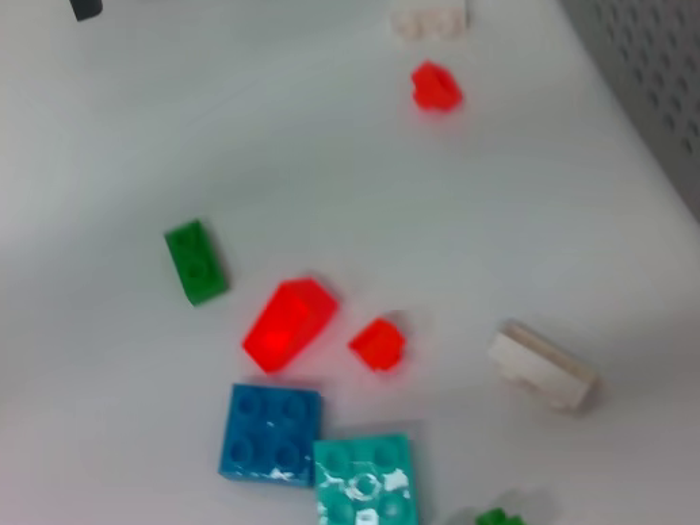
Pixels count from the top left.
Operator: Going from the bottom of the image toward the top, which do you get to later: the teal block at [364, 475] or the green brick at [199, 268]?
Robot: the green brick
Operator: Knock the green brick at [199, 268] into the teal block at [364, 475]: which way does the teal block at [364, 475] go on camera, left or right?
Robot: right
Operator: If the image is split into two equal columns numbered 0 and 1 from the left, which holds the green brick at [199, 268], column 1 or column 0?
Robot: column 0
